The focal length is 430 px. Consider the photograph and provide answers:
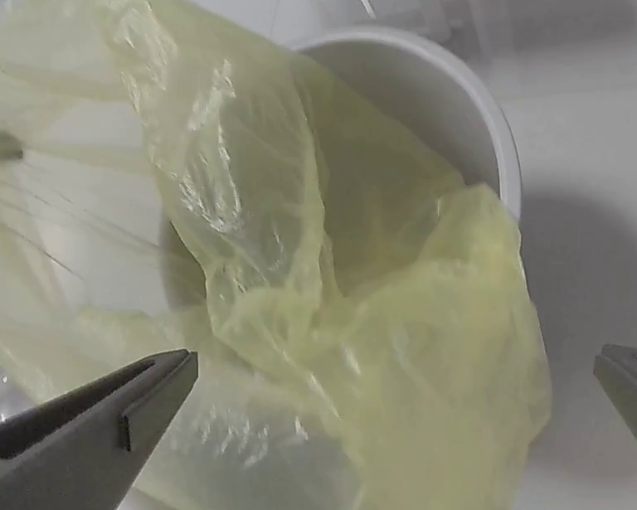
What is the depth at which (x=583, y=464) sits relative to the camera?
347 millimetres

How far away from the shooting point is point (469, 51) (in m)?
0.456

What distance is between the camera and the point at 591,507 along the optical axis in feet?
1.103

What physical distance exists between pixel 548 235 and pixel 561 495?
0.252 meters

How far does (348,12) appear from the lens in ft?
1.805

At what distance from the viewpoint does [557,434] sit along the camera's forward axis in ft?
1.189

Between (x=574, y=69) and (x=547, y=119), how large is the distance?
72 mm

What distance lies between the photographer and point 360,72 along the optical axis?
0.254 metres

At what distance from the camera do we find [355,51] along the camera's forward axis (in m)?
0.246

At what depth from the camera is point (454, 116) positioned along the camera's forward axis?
22.9 centimetres

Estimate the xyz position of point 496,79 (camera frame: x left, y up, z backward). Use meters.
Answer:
(-0.203, 0.196, -0.435)

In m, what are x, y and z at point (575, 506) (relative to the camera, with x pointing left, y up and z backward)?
(-0.223, -0.248, -0.343)

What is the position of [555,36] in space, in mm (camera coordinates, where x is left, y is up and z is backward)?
(-276, 247, -407)

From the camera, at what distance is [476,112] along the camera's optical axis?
0.667 feet
